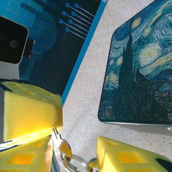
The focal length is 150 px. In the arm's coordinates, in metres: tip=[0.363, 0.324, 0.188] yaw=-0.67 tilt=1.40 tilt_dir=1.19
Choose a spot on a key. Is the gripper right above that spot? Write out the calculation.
Key: at (55, 134)
Going straight down, the gripper lands at: (162, 166)
Offset right in the image ≈ -0.006 m
Offset up in the image ≈ 0.006 m
Image right, in the arm's axes = (cos(yaw), sin(yaw)) = (cos(-0.67), sin(-0.67)) = (0.784, -0.621)
Image up, in the arm's axes = (-sin(yaw), cos(yaw)) = (0.621, 0.784)
Move = offset right × image right + offset up × image up = -0.006 × (0.784, -0.621) + 0.006 × (0.621, 0.784) = (-0.001, 0.008) m
Goal = tip + move = (0.363, 0.324) + (-0.001, 0.008) = (0.362, 0.332) m
Length of the move = √((-0.001)² + 0.008²) = 0.008 m
Lined up (within 0.02 m)? 0.008 < 0.02, so yes
